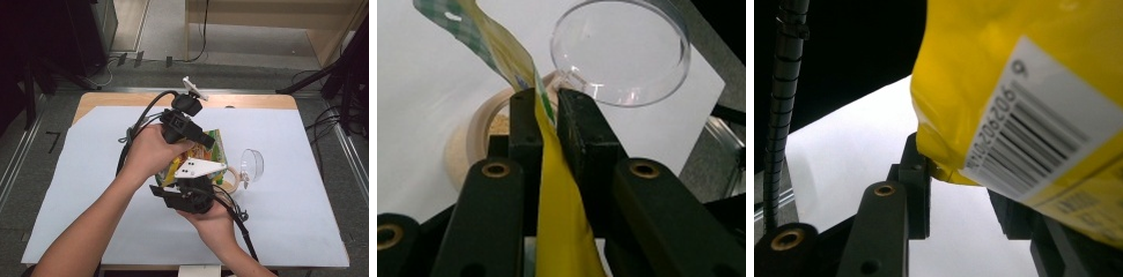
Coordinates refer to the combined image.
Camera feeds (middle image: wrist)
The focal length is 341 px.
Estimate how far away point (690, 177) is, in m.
1.314
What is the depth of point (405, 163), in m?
0.277
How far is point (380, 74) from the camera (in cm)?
28.5
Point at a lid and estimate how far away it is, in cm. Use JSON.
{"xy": [620, 46], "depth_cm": 20.2}
